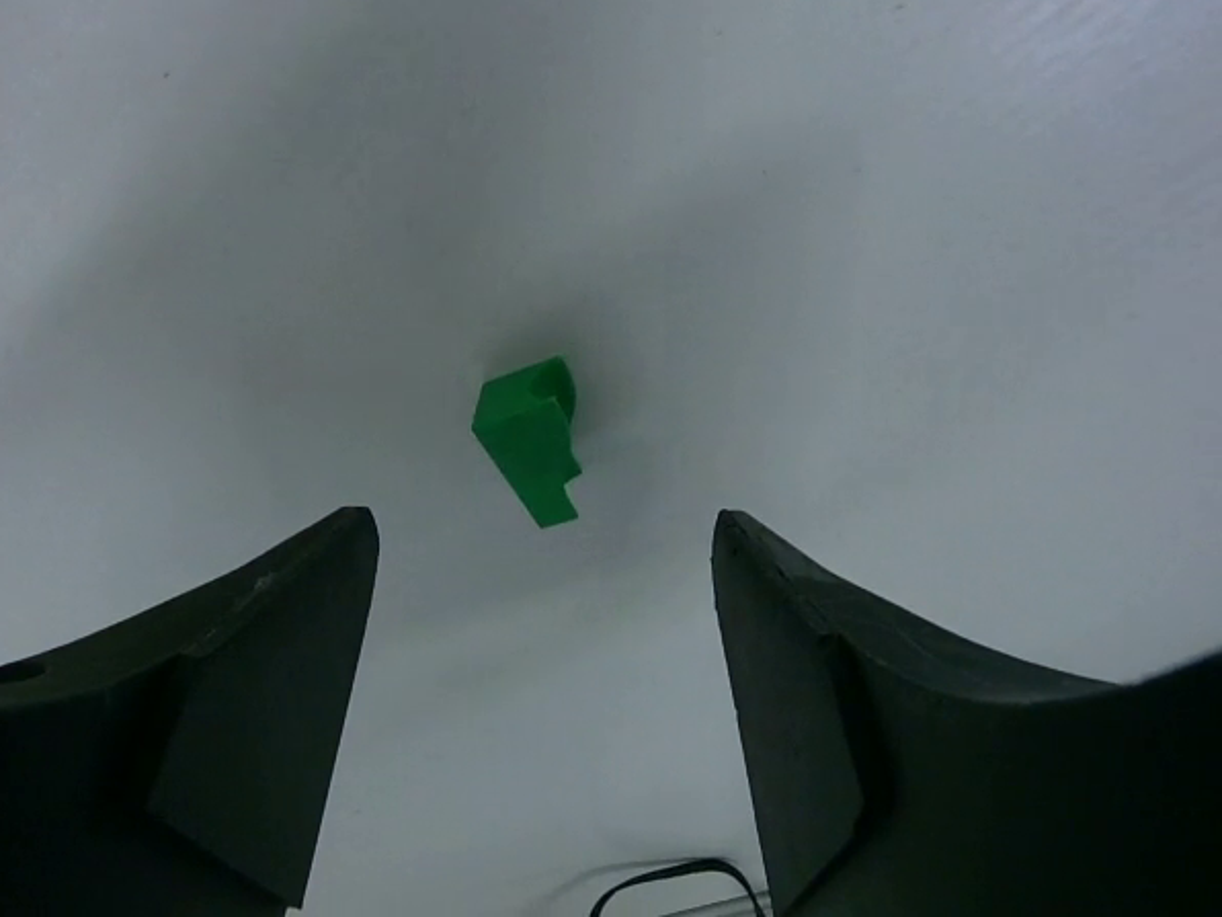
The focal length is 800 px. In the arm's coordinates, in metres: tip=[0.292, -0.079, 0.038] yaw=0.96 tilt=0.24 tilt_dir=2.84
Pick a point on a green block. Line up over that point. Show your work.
Green block: at (527, 405)
Going straight down, the gripper lands at: (551, 450)
Error right in the image ≈ -0.005 m
Error up in the image ≈ 0.010 m
Image right, in the arm's axes = (cos(yaw), sin(yaw)) = (cos(0.96), sin(0.96)) = (0.574, 0.819)
Image up, in the arm's axes = (-sin(yaw), cos(yaw)) = (-0.819, 0.574)
Move = error right × image right + error up × image up = -0.005 × (0.574, 0.819) + 0.010 × (-0.819, 0.574) = (-0.011, 0.002) m
New position = tip + move = (0.292, -0.079) + (-0.011, 0.002) = (0.281, -0.077) m
Distance to move = √((-0.011)² + 0.002²) = 0.011 m
Lined up before moving (within 0.02 m)? 0.011 < 0.02, so yes
